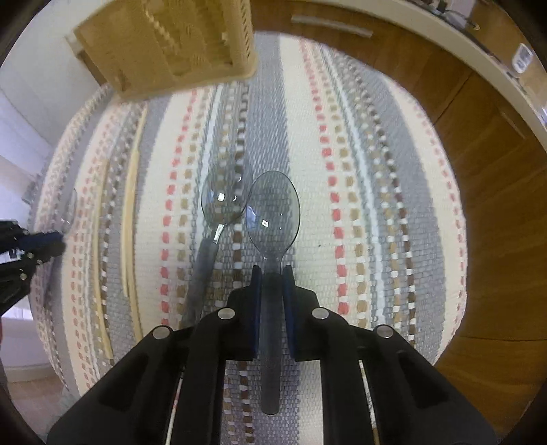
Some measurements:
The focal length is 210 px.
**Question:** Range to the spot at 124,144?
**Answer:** approx. 0.170 m

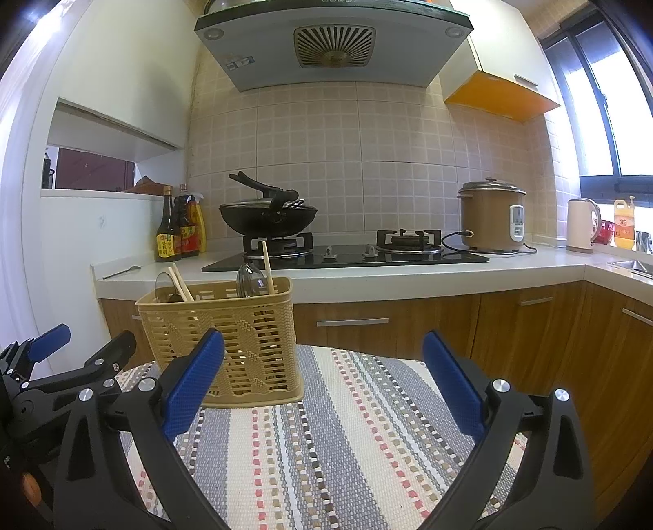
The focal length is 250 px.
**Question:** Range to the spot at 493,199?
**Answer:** approx. 0.686 m

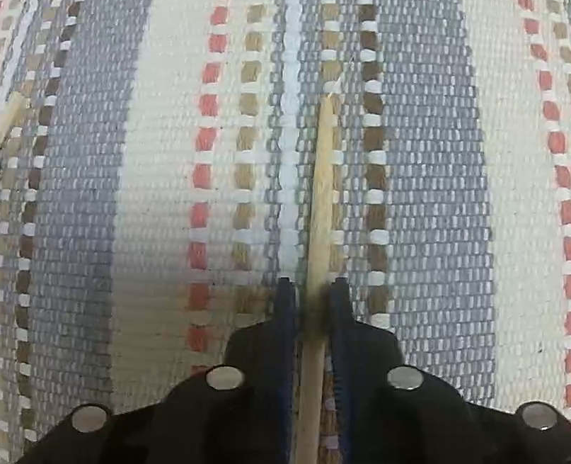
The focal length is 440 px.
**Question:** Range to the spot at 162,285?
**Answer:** approx. 0.136 m

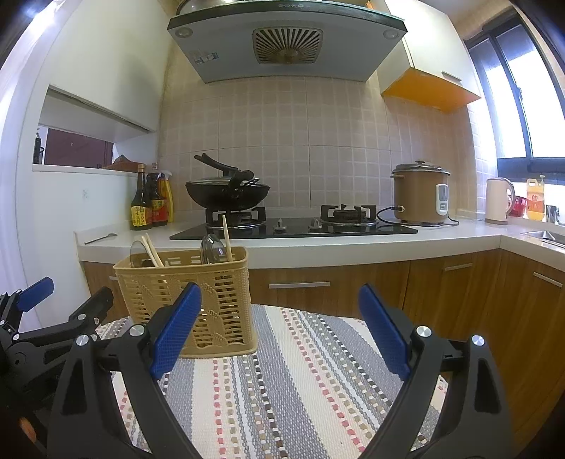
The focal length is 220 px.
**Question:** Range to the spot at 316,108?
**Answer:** approx. 0.974 m

